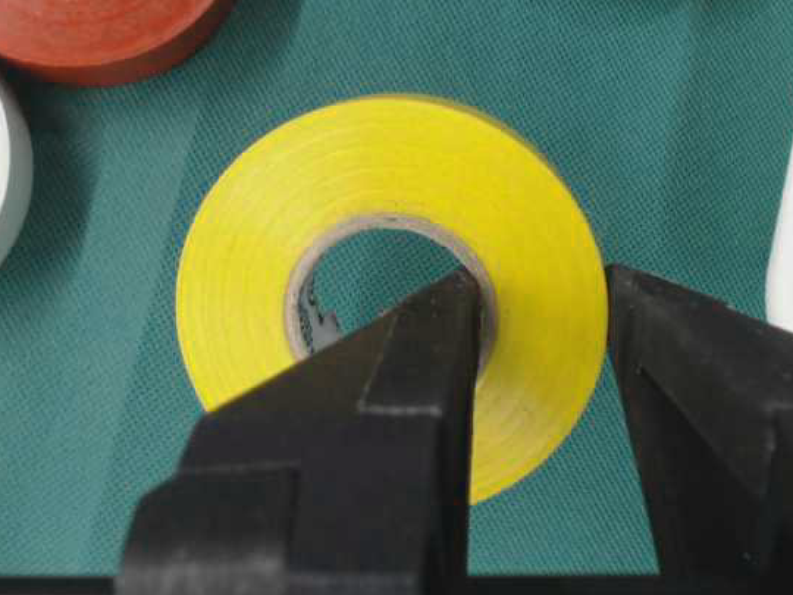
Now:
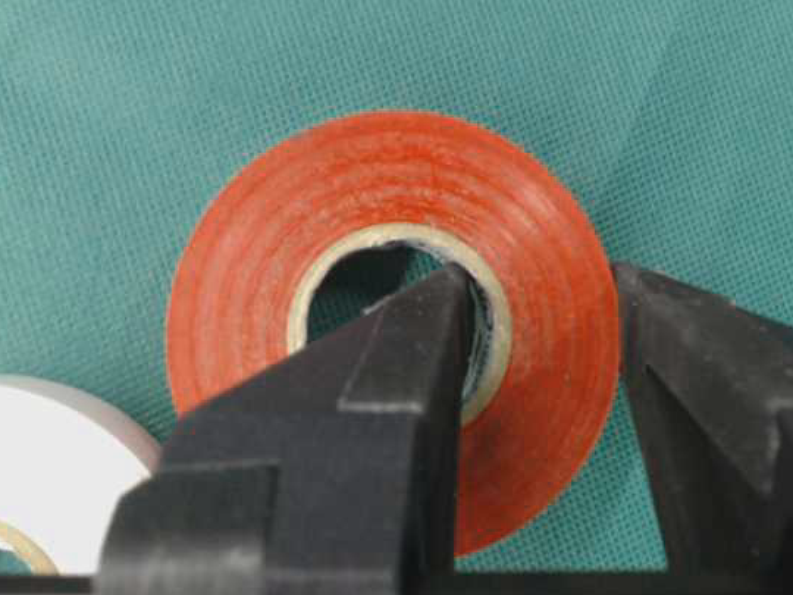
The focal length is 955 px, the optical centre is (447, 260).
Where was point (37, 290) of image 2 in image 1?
out of view
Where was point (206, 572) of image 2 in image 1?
on the gripper
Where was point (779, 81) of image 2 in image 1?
out of view
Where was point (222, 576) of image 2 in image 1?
on the gripper
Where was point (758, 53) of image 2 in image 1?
out of view
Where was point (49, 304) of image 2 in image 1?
out of view
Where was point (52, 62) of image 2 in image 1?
out of view
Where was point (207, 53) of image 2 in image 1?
out of view
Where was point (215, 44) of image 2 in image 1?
out of view
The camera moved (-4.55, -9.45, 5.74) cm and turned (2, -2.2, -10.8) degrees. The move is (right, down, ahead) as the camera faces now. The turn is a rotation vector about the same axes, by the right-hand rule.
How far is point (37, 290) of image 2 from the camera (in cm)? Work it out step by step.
Match in image 1: out of view, so can't triangulate
Estimated depth ≈ 16.4 cm
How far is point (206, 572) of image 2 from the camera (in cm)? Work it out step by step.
Match in image 1: it moves with the camera, so can't triangulate
Estimated depth ≈ 6.6 cm
